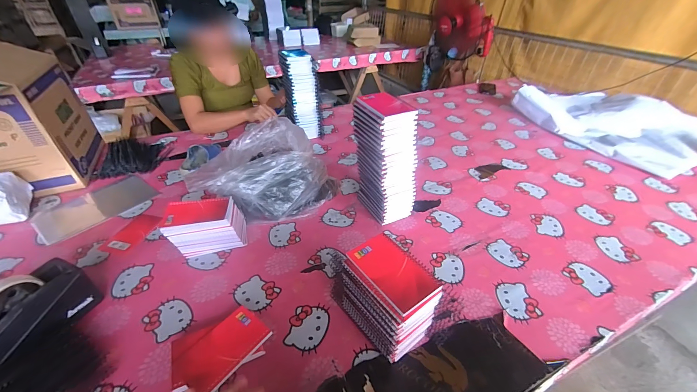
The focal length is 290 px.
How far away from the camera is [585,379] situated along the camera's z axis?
1.32 metres

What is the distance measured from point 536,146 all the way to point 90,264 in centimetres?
140.9

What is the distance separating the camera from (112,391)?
45.2 centimetres

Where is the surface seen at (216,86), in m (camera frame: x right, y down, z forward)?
(-0.569, -0.471, 1.263)

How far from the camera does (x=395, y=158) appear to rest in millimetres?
649

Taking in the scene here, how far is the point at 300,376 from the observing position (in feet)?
1.53

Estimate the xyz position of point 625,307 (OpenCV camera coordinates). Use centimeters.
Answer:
(54.6, 22.0, 57.8)

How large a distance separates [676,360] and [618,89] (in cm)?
134.8

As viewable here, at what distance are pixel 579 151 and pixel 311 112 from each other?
1.00 m

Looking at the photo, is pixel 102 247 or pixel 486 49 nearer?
pixel 102 247

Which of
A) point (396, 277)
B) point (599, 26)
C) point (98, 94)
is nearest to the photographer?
point (396, 277)

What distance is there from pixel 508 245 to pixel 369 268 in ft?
1.41

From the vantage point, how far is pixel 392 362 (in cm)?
47.4

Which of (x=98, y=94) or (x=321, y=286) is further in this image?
(x=98, y=94)

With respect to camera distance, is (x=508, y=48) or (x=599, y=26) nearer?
(x=599, y=26)

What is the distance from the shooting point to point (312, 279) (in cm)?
61.4

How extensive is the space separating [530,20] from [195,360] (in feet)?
7.84

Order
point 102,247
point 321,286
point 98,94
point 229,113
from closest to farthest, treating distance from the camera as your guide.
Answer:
point 321,286 → point 102,247 → point 229,113 → point 98,94

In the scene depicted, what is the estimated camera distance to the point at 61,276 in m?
0.51

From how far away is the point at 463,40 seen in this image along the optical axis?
2.00m

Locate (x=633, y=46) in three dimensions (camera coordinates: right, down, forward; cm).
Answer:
(139.6, -73.3, 144.0)

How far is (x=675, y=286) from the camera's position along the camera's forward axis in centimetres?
61.3

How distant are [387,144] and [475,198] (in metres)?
0.38
